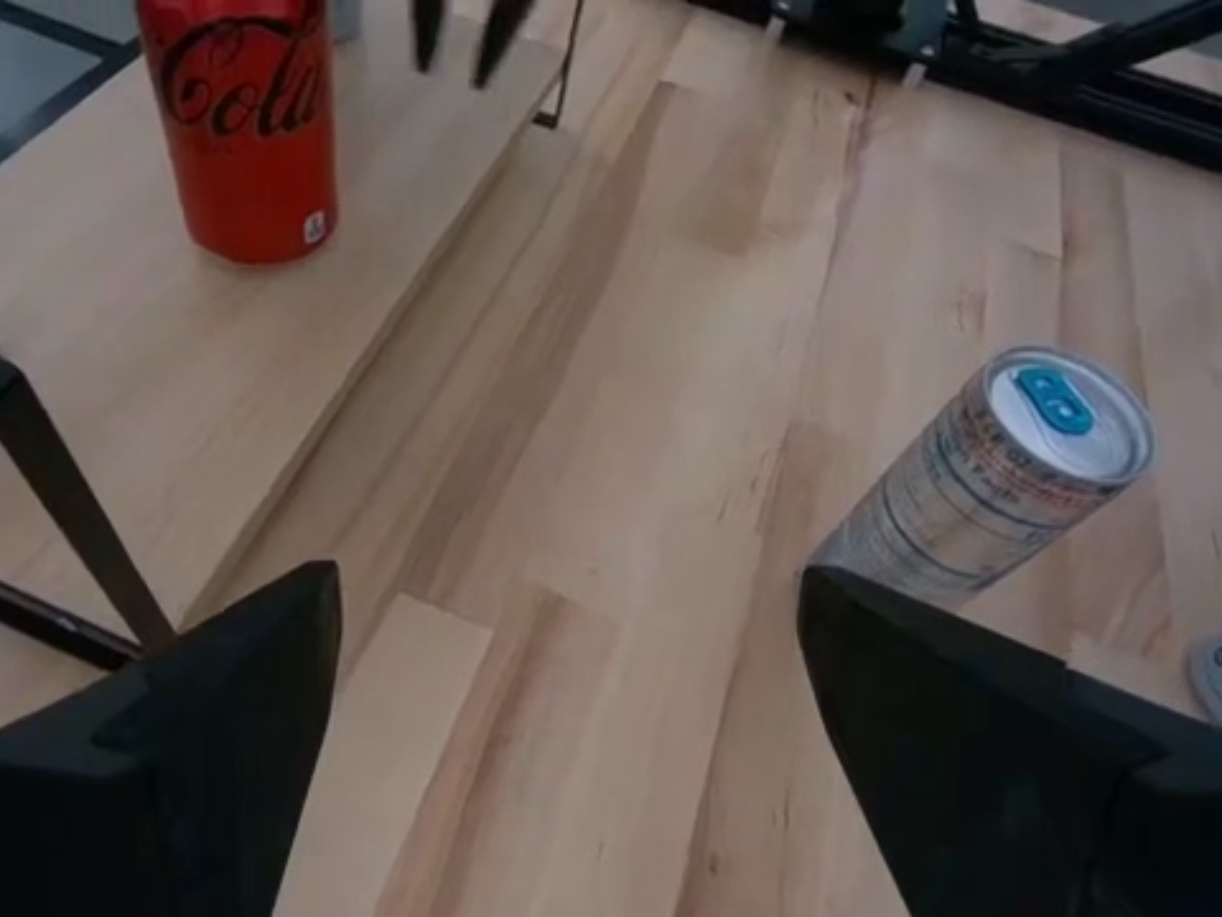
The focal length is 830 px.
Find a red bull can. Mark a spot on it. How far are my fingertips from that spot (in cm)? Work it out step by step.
Where the fingertips would meet: at (592, 611), depth ≈ 11.0 cm
Red bull can: at (1032, 447), depth ≈ 23.9 cm
Forward = object depth − fingertip depth = 23.9 − 11.0 = 12.9 cm
Right of the fingertips ≈ 14.1 cm
Down from the fingertips ≈ -2.5 cm
Distance = √(forward² + right² + down²) = √(12.9² + 14.1² + (-2.5)²) = 19.3 cm
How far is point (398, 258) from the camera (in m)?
0.373
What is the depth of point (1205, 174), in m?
0.598
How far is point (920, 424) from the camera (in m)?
0.420
